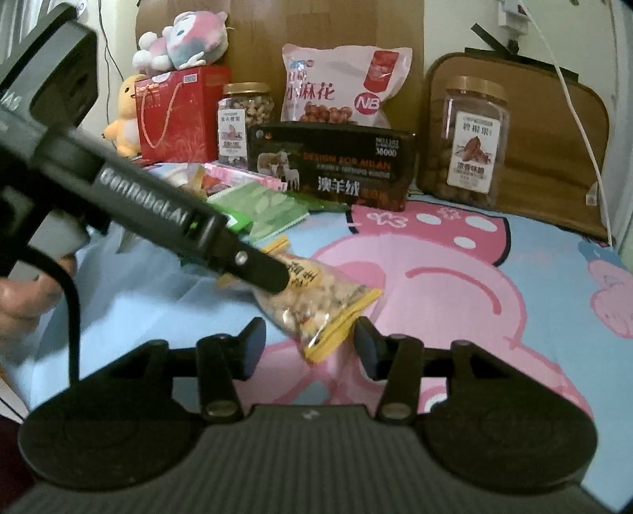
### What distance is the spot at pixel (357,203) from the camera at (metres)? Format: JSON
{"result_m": 0.327}

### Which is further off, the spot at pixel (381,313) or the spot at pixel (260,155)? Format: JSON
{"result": "spot at pixel (260,155)"}

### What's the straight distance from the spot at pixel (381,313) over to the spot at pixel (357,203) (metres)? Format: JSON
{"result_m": 0.179}

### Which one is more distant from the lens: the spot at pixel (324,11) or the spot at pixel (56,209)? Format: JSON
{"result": "spot at pixel (324,11)"}

